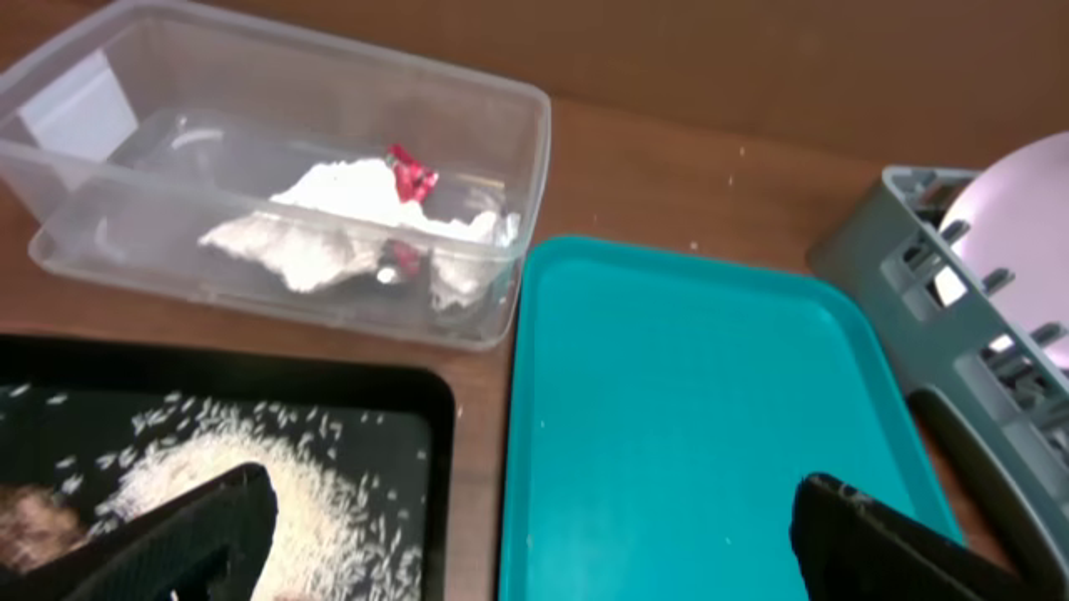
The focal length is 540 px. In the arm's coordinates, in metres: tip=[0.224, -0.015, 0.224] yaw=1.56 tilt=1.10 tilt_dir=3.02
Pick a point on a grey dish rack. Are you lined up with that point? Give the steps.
Grey dish rack: pixel (989, 398)
Where the gripper would land, going straight down: below the picture
Gap right in the picture ≈ 0.368 m
Gap up in the picture ≈ 0.142 m
Picture right, in the arm's axes = (cos(yaw), sin(yaw)) = (cos(1.56), sin(1.56)) = (0.011, 1.000)
Picture up, in the arm's axes = (-sin(yaw), cos(yaw)) = (-1.000, 0.011)
Move = gap right · picture right + gap up · picture up = 0.368 · (0.011, 1.000) + 0.142 · (-1.000, 0.011) = (-0.138, 0.370) m
New position = tip + move = (0.224, -0.015) + (-0.138, 0.370) = (0.086, 0.355) m
Length of the move = √((-0.138)² + 0.370²) = 0.395 m
Lined up (within 0.02 m)? 0.395 ≥ 0.02, so no
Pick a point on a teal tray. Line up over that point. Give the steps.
Teal tray: pixel (704, 384)
Where the gripper would land, going straight down: below the picture
Gap right in the picture ≈ 0.178 m
Gap up in the picture ≈ 0.159 m
Picture right, in the arm's axes = (cos(yaw), sin(yaw)) = (cos(1.56), sin(1.56)) = (0.011, 1.000)
Picture up, in the arm's axes = (-sin(yaw), cos(yaw)) = (-1.000, 0.011)
Move = gap right · picture right + gap up · picture up = 0.178 · (0.011, 1.000) + 0.159 · (-1.000, 0.011) = (-0.157, 0.180) m
New position = tip + move = (0.224, -0.015) + (-0.157, 0.180) = (0.067, 0.165) m
Length of the move = √((-0.157)² + 0.180²) = 0.239 m
Lined up before the move (within 0.02 m)? 0.239 ≥ 0.02, so no
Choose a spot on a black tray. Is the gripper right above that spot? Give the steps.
Black tray: pixel (117, 378)
Where the gripper would land, going straight down: below the picture
Gap right in the picture ≈ -0.192 m
Gap up in the picture ≈ 0.114 m
Picture right, in the arm's axes = (cos(yaw), sin(yaw)) = (cos(1.56), sin(1.56)) = (0.011, 1.000)
Picture up, in the arm's axes = (-sin(yaw), cos(yaw)) = (-1.000, 0.011)
Move = gap right · picture right + gap up · picture up = -0.192 · (0.011, 1.000) + 0.114 · (-1.000, 0.011) = (-0.116, -0.191) m
New position = tip + move = (0.224, -0.015) + (-0.116, -0.191) = (0.108, -0.206) m
Length of the move = √((-0.116)² + (-0.191)²) = 0.223 m
Lined up (within 0.02 m)? 0.223 ≥ 0.02, so no
